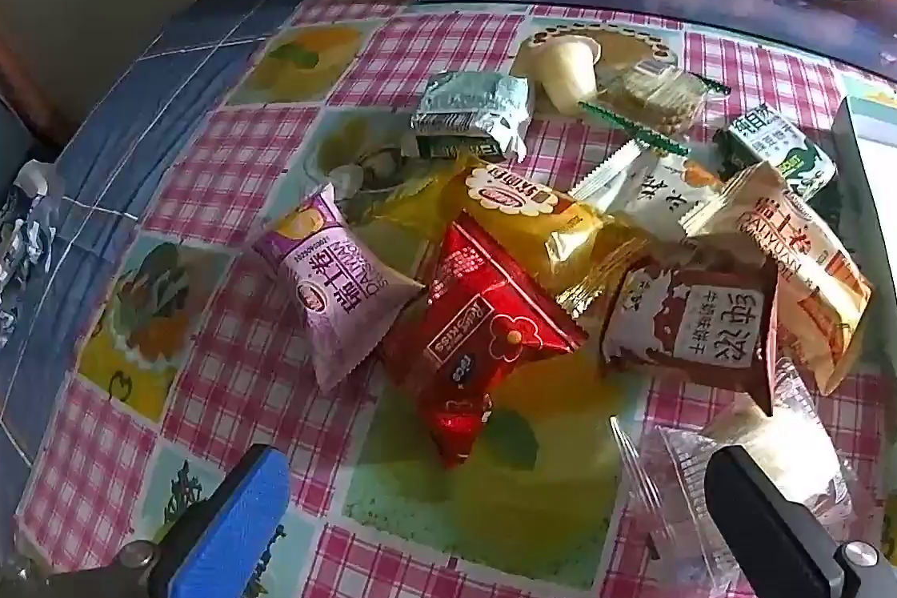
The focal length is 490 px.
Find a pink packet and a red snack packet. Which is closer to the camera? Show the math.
Pink packet: at (351, 298), depth ≈ 20.8 cm
Red snack packet: at (489, 319), depth ≈ 17.5 cm
Depths: 17.5 < 20.8
Closer: red snack packet
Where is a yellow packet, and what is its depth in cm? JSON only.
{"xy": [822, 294], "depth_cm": 17.0}
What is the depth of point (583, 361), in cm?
21.3
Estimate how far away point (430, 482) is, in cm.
20.0
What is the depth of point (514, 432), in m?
0.20
